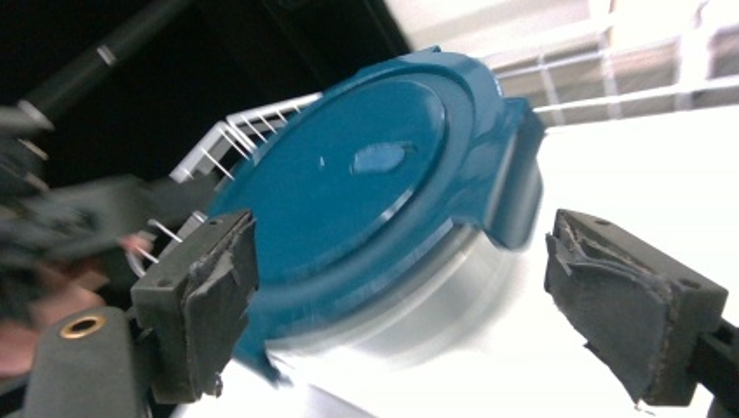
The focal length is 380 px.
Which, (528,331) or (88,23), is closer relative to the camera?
(528,331)

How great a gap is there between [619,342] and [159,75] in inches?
47.51

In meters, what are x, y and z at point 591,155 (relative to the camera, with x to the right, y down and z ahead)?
(0.235, -0.056, 0.397)

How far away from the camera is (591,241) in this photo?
81mm

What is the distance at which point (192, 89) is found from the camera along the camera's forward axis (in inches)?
43.04

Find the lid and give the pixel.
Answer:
[366, 190]

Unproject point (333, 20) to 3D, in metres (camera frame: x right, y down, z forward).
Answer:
(-0.116, -0.624, 1.248)

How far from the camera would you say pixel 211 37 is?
1089 mm

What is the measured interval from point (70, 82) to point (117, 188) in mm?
1043

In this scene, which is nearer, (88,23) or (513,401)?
(513,401)

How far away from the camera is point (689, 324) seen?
6.3 centimetres

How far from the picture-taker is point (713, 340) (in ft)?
0.204

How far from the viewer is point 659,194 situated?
0.332 meters

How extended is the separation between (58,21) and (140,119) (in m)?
0.263

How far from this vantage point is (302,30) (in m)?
1.283

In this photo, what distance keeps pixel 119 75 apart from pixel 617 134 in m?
1.107

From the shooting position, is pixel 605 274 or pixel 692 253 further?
pixel 692 253

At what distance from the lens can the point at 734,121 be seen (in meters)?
0.330
